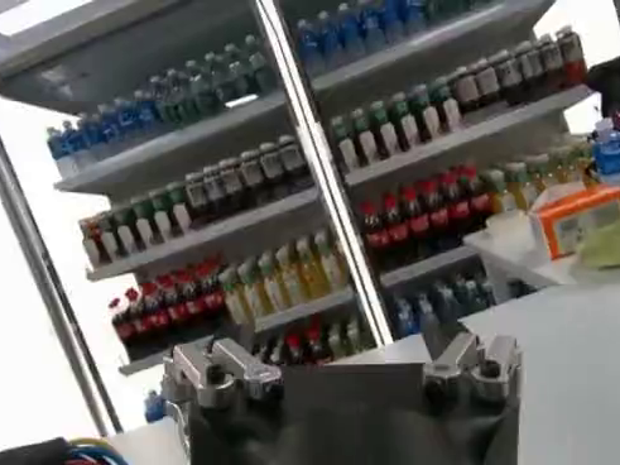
sensor-to-spot at pixel 18,139 distance: 7 ft
farther target (the spot at pixel 19,384, the spot at pixel 407,206): the spot at pixel 19,384
the spot at pixel 347,353 depth: 5 ft
the spot at pixel 95,245 depth: 5 ft
estimated depth of the spot at pixel 287,96: 4 ft
